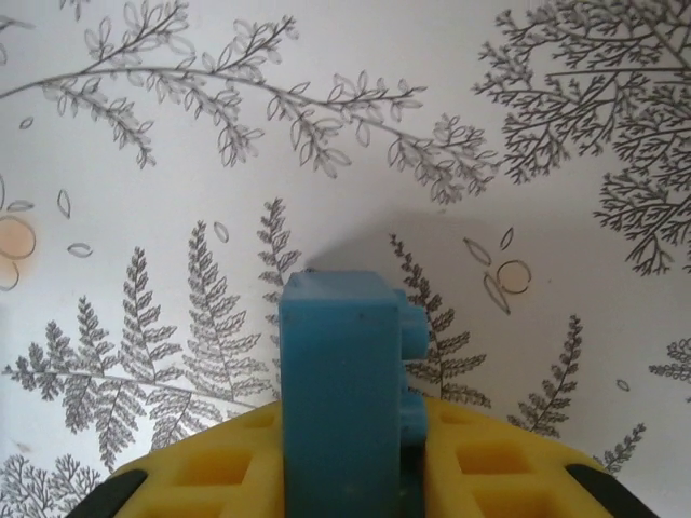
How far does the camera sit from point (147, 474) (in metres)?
0.061

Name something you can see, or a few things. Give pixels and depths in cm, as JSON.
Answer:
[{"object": "blue brick", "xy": [346, 378], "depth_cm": 6.7}]

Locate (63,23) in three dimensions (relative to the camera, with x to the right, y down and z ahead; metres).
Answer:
(-0.069, -0.057, 0.101)

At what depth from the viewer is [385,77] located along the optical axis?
9.2cm

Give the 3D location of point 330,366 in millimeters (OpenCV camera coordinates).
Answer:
(-3, 17, 66)

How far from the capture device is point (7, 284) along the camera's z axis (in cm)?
11.1

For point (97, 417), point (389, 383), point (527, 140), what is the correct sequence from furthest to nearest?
point (97, 417) → point (527, 140) → point (389, 383)

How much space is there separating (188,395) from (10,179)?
73 mm

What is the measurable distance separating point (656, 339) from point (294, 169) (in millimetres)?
88

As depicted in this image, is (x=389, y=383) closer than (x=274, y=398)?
Yes

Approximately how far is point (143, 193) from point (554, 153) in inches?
3.76

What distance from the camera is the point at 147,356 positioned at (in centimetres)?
10.8

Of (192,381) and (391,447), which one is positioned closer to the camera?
(391,447)

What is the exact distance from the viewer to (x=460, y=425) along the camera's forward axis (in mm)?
75

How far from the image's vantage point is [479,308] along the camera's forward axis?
0.309ft

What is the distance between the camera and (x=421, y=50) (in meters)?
0.090

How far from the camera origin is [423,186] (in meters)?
0.093
